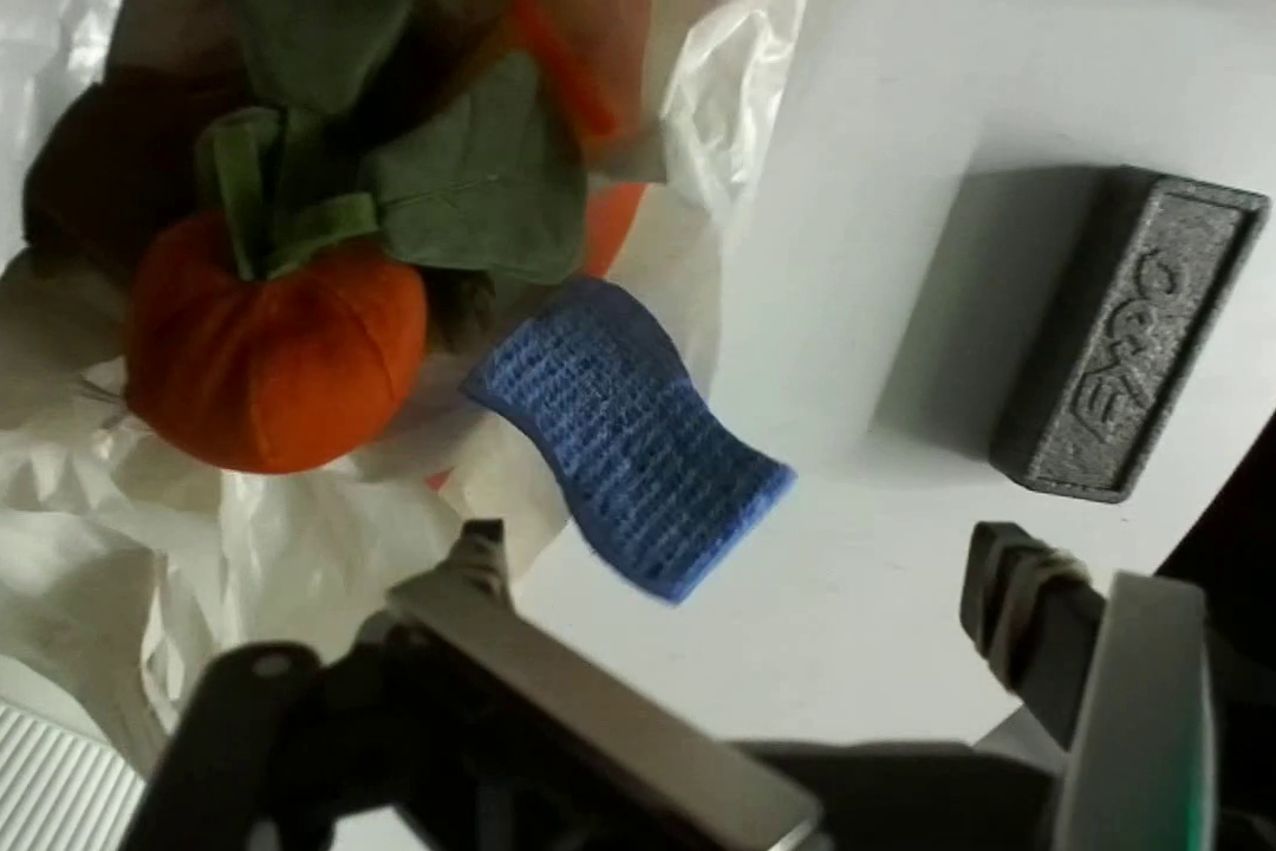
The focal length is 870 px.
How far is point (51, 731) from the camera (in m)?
0.40
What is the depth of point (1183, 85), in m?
0.32
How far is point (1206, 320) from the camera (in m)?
0.32
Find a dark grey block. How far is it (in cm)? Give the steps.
Position in the image: (1172, 226)
Opposite edges: (1058, 494), (1192, 181)
Span in pixels = √((1192 − 1058)² + (494 − 181)²) = 340 px
True span ≈ 12.5 cm
Depth = focal length × true span ÷ span in pixels = 870 × 12.5 ÷ 340 = 32.0 cm
